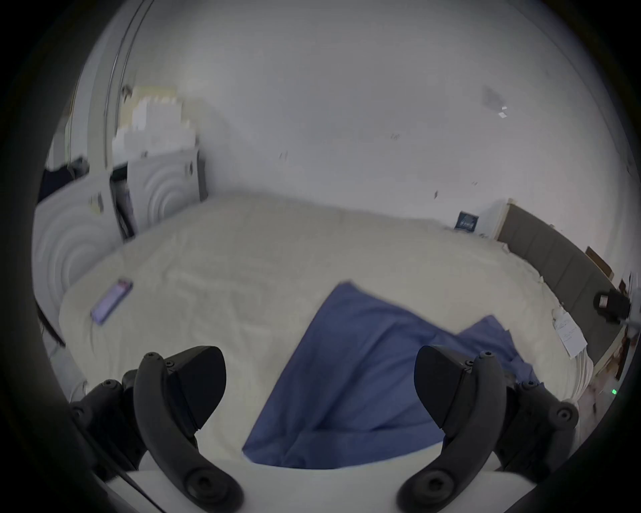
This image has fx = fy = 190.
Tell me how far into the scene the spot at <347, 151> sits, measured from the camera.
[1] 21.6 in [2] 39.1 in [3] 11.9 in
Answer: 2
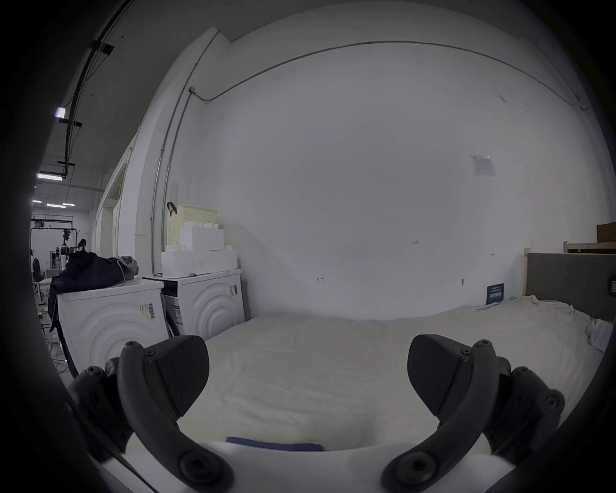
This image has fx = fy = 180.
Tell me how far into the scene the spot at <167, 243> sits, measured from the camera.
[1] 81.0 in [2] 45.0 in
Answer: 2
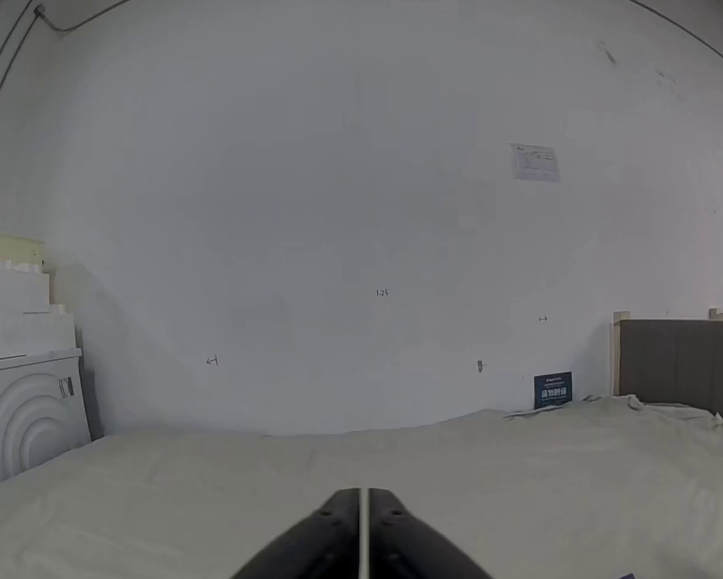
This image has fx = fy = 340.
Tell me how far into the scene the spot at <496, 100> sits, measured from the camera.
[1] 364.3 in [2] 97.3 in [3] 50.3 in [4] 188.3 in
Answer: 3
